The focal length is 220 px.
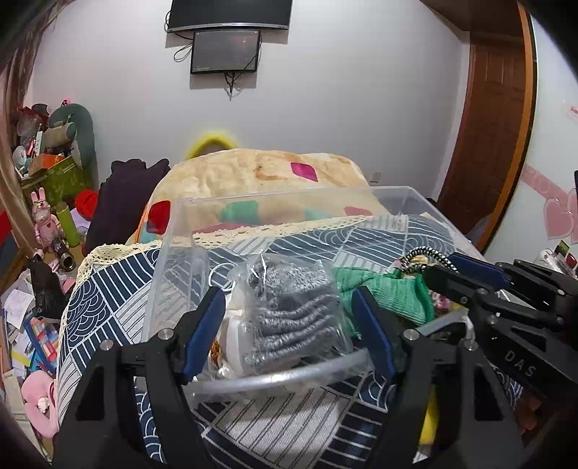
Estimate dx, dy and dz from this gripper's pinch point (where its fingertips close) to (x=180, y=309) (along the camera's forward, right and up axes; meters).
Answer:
(0.006, -0.076, -0.019)

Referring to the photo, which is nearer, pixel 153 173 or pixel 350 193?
pixel 350 193

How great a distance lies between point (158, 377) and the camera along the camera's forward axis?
0.163 ft

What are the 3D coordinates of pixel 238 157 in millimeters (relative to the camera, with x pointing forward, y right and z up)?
(675, -165, 243)

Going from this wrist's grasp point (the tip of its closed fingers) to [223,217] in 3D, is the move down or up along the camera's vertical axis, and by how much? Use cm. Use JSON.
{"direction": "up", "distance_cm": 5.0}

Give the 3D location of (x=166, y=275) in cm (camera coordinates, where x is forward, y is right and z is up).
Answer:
(12.4, -7.8, -2.7)

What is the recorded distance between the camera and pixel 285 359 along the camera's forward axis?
0.098 metres

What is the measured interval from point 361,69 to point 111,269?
170.0 centimetres

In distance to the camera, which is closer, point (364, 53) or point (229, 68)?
point (229, 68)

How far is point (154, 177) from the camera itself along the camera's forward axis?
0.595m

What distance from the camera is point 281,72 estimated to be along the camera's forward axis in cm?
112.4

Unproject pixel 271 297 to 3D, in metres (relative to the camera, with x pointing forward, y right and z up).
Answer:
(0.111, -0.009, -0.033)

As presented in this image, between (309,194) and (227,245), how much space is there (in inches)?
4.29

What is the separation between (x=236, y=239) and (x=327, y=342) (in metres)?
0.162

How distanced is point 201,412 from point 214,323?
9.2 cm

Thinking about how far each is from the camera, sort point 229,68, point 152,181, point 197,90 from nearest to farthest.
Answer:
point 152,181 < point 229,68 < point 197,90

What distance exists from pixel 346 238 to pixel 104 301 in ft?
0.975

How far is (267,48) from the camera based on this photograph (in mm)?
1005

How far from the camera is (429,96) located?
1.371m

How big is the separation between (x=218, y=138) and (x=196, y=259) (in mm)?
1294

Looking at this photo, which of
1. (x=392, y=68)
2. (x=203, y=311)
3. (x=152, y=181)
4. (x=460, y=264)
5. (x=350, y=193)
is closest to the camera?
(x=203, y=311)

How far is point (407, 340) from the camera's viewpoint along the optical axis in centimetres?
6.8

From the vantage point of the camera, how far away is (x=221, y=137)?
1279 millimetres

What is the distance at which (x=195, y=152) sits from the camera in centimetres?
128.2

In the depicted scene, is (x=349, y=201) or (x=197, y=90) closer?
(x=349, y=201)

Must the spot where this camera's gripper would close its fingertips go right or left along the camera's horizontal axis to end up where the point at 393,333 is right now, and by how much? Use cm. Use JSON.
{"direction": "right", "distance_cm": 4.1}

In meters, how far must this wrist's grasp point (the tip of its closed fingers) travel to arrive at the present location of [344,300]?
0.041
